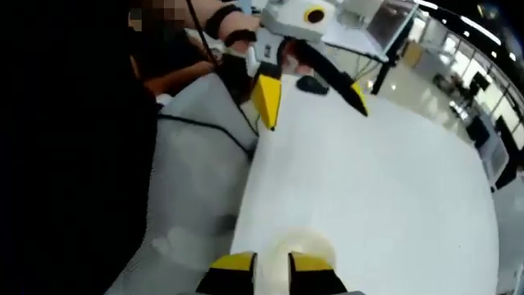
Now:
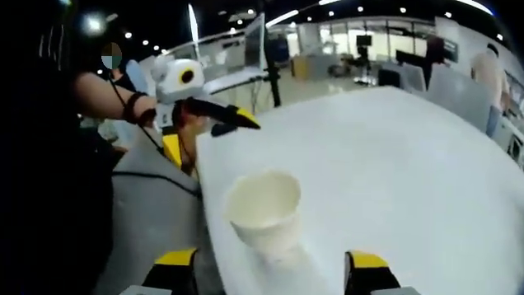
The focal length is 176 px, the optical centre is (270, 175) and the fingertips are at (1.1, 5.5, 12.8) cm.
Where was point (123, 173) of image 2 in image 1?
[172, 118]
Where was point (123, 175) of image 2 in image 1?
[172, 119]
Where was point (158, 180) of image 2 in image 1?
[214, 130]
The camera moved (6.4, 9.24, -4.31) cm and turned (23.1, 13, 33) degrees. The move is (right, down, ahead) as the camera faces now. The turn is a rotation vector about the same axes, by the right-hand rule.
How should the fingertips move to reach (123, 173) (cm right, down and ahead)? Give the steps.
In image 1: (172, 118)
Lens distortion: noticeable, but triangulation still works here
Corrected for the turn = (172, 118) rotated by (-23.1, -13, -33) degrees = (112, 272)
Shift in y = 272 - 173 = 99 px
Pixels from centre = 272 - 175 = 97 px
Depth = (focal length · move down - pixels from centre · move ahead) / shift = (176 · 9.24 - 97 · (-4.31)) / 99 = (1626.24 - (-418.07)) / 99 = 2044.31 / 99 = 20.6 cm
Right of the camera ≈ -23.2 cm
Down from the camera ≈ -0.4 cm
Offset = (right, down, depth) - fingertips = (-23.2, -0.4, 20.6) - (1.1, 5.5, 12.8) = (-24.3, -5.9, 7.8) cm
Would closing now pinch that exact spot? no
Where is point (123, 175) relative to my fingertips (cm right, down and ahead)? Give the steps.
In image 1: (172, 119)
Lens distortion: noticeable, but triangulation still works here
Corrected for the turn = (172, 119) rotated by (-23.1, -13, -33) degrees = (113, 273)
Shift in y = 273 - 175 = 98 px
Pixels from centre = 273 - 175 = 98 px
Depth = (focal length · move down - pixels from centre · move ahead) / shift = (176 · 9.24 - 98 · (-4.31)) / 98 = (1626.24 - (-422.38)) / 98 = 2048.62 / 98 = 20.9 cm
Right of the camera ≈ -23.5 cm
Down from the camera ≈ -0.1 cm
Offset = (right, down, depth) - fingertips = (-23.5, -0.1, 20.9) - (1.1, 5.5, 12.8) = (-24.6, -5.6, 8.1) cm
Would closing now pinch that exact spot? no
